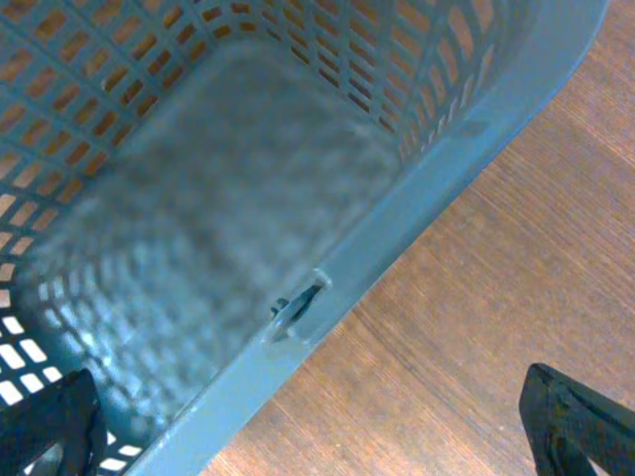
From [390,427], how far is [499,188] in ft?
0.79

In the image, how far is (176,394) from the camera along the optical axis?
15.20 inches

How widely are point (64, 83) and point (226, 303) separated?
216 mm

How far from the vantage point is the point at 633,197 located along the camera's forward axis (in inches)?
14.95

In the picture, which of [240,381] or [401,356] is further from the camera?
[401,356]

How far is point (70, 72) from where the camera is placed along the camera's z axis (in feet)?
1.02

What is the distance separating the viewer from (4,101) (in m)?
0.28

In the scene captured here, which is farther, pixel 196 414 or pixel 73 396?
pixel 196 414

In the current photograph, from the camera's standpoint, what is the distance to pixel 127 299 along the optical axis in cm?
40.2

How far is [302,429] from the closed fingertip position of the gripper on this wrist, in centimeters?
33.2

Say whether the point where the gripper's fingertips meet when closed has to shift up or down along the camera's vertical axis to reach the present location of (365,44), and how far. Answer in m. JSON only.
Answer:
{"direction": "up", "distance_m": 0.167}

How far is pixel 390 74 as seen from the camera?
309mm

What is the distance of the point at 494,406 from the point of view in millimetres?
374

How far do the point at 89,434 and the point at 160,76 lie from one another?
1.192 feet

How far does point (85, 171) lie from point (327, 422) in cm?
32.5

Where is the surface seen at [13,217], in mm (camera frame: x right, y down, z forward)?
(-263, -18, 367)

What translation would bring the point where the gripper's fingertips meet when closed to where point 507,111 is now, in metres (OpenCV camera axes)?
(0.063, -0.075, 0.043)

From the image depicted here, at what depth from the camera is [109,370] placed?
1.305 ft

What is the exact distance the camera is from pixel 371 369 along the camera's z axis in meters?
0.39

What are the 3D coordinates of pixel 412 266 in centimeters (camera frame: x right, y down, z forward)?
(8.8, 2.6, 39.9)

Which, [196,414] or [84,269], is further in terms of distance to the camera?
[84,269]

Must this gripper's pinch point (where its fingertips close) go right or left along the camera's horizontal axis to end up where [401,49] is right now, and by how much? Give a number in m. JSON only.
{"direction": "right", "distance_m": 0.054}

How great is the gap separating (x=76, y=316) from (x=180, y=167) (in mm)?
175

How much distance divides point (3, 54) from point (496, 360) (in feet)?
1.42

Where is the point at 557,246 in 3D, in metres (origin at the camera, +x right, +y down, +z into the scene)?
(0.215, 0.008, 0.383)

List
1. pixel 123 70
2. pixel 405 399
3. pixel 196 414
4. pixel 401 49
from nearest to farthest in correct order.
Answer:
pixel 196 414 < pixel 401 49 < pixel 123 70 < pixel 405 399

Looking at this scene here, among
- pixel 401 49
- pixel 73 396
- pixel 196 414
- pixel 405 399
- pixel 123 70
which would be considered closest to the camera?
pixel 73 396
